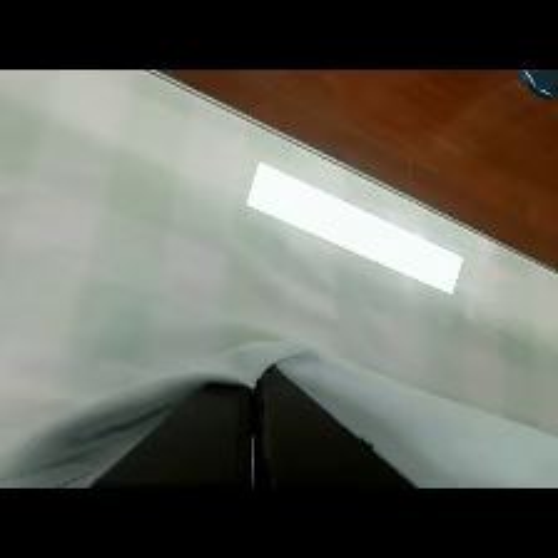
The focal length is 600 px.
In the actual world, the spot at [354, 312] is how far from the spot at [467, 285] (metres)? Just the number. 0.112
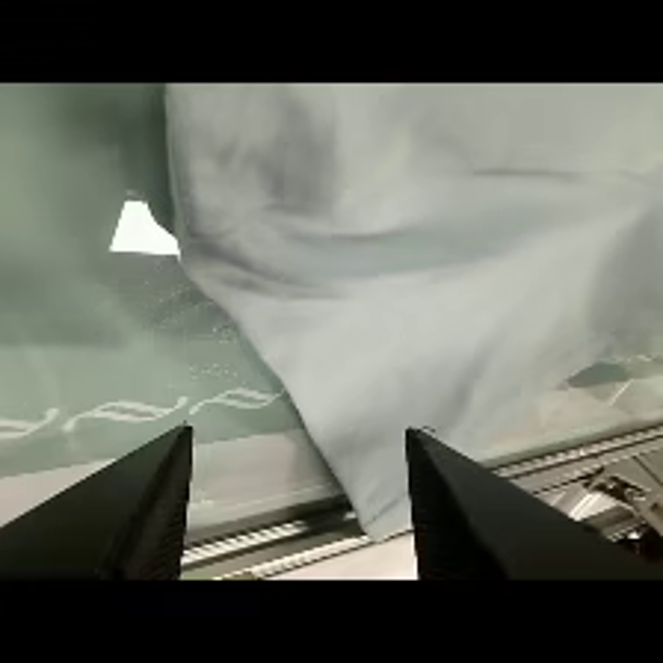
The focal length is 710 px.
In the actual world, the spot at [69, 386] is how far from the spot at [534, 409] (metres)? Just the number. 0.254
